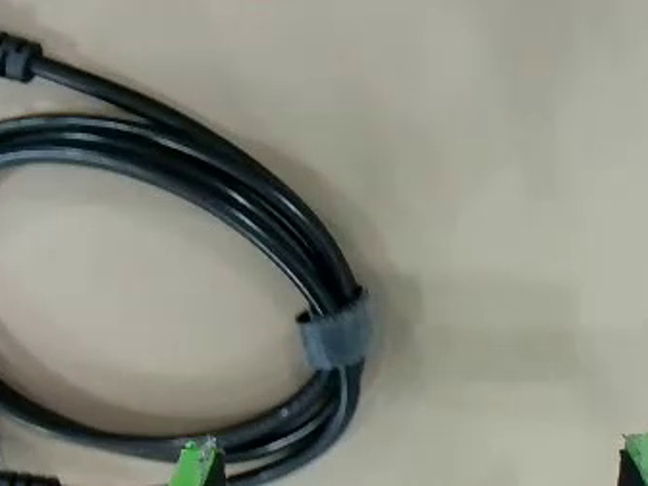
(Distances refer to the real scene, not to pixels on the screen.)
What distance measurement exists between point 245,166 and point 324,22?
4.2 cm

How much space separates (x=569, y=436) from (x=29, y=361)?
173 millimetres

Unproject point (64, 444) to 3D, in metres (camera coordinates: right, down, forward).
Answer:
(-0.091, 0.067, 0.224)

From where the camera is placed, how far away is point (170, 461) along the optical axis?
21.0 centimetres

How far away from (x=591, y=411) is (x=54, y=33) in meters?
0.19

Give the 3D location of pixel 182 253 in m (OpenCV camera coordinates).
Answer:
(-0.041, 0.003, 0.197)

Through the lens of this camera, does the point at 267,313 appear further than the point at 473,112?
Yes

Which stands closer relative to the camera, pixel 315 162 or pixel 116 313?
pixel 315 162

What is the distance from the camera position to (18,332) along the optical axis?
0.21m

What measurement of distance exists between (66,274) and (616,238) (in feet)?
0.53

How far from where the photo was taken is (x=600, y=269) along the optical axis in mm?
177

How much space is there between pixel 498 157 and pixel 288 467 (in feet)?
0.34

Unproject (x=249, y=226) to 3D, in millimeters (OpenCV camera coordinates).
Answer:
(-19, -4, 176)

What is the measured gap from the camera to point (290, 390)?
0.20 meters

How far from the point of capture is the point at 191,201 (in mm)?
179

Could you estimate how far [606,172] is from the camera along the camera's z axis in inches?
6.72

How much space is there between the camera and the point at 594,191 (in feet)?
0.57

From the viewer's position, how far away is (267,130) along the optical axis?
0.18 metres

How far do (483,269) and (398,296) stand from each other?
0.079 feet

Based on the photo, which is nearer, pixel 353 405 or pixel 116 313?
pixel 353 405

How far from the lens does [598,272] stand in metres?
0.18
